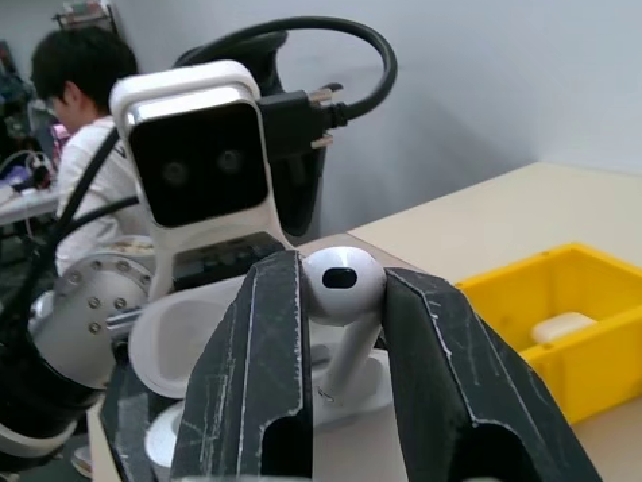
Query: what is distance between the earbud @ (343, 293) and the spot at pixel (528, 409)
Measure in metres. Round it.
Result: approximately 0.04 m
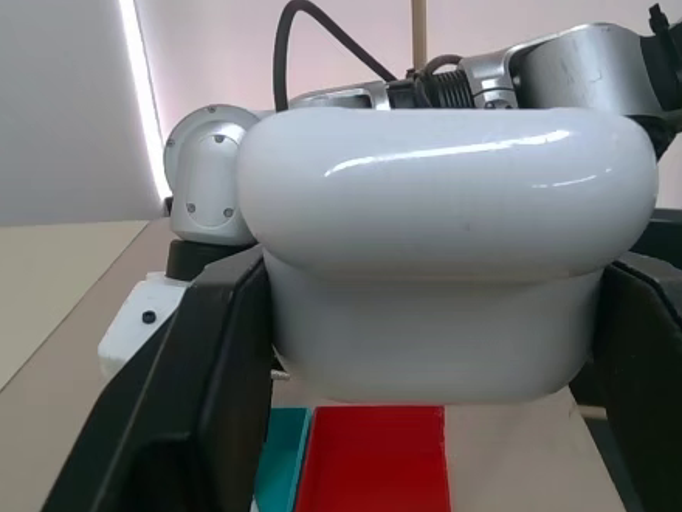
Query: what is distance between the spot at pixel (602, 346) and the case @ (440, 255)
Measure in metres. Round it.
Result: approximately 0.03 m
